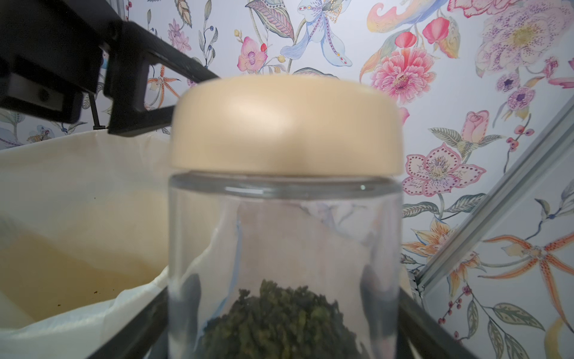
how about the surface at <421, 325>, is it farther than 10 cm from the camera -> No
What's the distance from my viewpoint to the surface at <327, 36>? Measure in cm. Use a full sentence. -> From the lens, the surface at <327, 36> is about 50.6 cm away.
Along the viewing direction, how far away is the surface at <95, 233>? Measure in cm. Use a full sentence. -> In camera coordinates, the surface at <95, 233> has a depth of 32.1 cm.
Does the camera see the surface at <60, 249> from a shorter distance than the surface at <447, 112>? -> Yes
The surface at <109, 237> from the surface at <60, 249>, distance? Measure in cm. Use a full sentence. -> The 3D distance between the surface at <109, 237> and the surface at <60, 249> comes to 5.6 cm.
